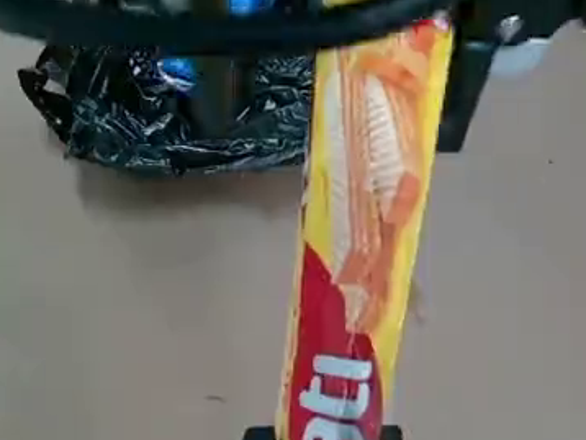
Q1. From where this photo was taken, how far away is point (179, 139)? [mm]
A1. 656 mm.

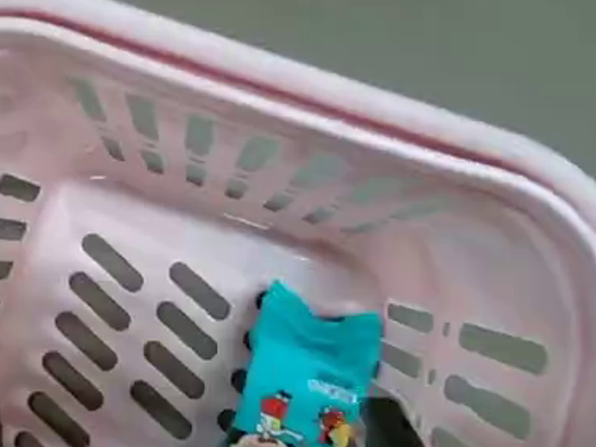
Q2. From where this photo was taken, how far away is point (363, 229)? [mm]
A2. 240 mm.

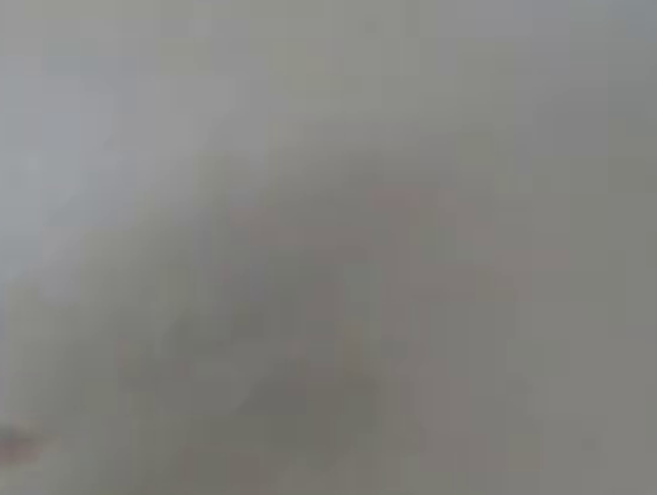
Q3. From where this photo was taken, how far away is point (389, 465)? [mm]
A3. 522 mm.

